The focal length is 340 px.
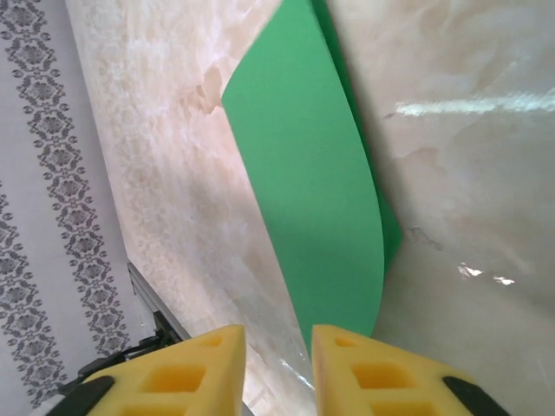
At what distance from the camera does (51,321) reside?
2.199ft

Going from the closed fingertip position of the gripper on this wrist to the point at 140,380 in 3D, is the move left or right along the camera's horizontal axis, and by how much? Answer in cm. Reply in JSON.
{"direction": "left", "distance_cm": 2.6}

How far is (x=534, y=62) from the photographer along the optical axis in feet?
0.260

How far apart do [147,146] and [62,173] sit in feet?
1.199

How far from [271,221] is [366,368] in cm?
12.7

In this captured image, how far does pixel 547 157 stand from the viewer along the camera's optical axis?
0.268 ft

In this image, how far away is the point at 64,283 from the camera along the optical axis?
66.6cm

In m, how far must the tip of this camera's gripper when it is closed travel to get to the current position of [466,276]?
0.062

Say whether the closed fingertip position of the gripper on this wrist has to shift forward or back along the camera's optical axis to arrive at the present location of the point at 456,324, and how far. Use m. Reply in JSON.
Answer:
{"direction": "forward", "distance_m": 0.019}

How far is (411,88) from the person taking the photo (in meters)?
0.106

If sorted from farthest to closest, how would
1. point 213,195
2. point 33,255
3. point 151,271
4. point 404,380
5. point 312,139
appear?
point 33,255 > point 151,271 > point 213,195 > point 312,139 > point 404,380

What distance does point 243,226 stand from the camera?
227mm

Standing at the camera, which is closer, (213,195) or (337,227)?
(337,227)

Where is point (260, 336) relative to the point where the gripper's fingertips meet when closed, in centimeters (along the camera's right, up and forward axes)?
(-1.3, -5.6, 15.6)

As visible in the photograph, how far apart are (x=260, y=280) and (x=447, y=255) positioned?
138 millimetres

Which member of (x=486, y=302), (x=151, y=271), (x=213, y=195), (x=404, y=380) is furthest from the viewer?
(x=151, y=271)

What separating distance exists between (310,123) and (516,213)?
0.083 m

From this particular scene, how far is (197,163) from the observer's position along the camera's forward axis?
264 mm

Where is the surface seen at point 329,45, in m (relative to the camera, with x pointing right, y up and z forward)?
(0.019, 0.063, 0.129)

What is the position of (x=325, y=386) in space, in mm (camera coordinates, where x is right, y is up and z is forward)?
(10, -37, 72)

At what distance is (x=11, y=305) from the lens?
2.069 ft

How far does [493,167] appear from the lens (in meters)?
0.092

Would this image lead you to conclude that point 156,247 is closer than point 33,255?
Yes

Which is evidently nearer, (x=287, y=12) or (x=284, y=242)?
(x=287, y=12)

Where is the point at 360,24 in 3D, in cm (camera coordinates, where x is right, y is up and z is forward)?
(2.8, 6.4, 11.5)

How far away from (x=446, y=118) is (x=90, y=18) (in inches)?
20.16

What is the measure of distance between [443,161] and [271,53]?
0.308ft
